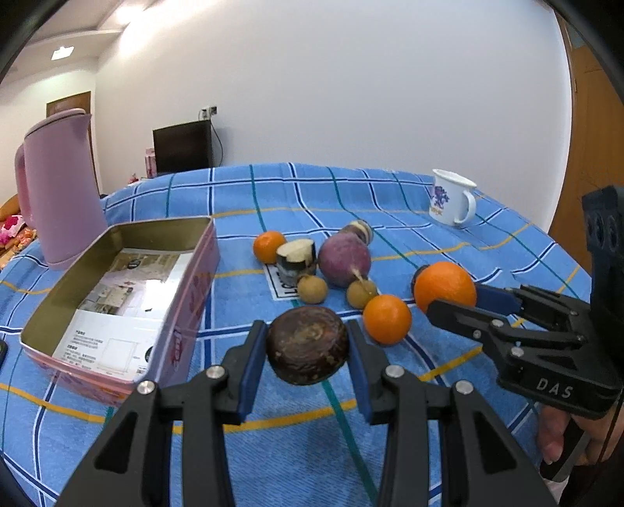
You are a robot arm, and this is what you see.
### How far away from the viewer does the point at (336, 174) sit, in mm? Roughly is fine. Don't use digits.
four hundred forty-eight millimetres

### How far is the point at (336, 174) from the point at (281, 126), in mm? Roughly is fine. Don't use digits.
one thousand two hundred eight millimetres

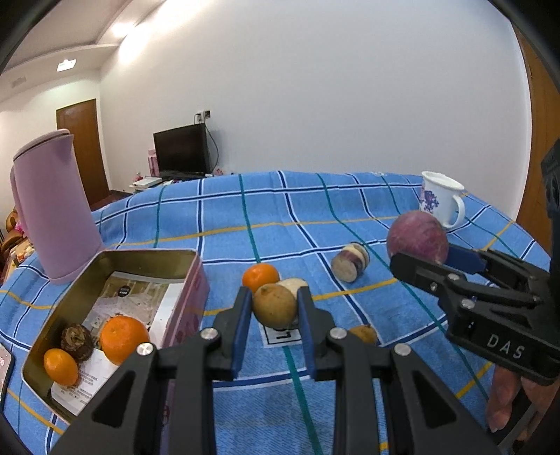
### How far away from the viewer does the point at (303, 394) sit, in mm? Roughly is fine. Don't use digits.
one hundred twenty-four millimetres

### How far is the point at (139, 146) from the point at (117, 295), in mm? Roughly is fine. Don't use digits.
two thousand eight hundred fifty-five millimetres

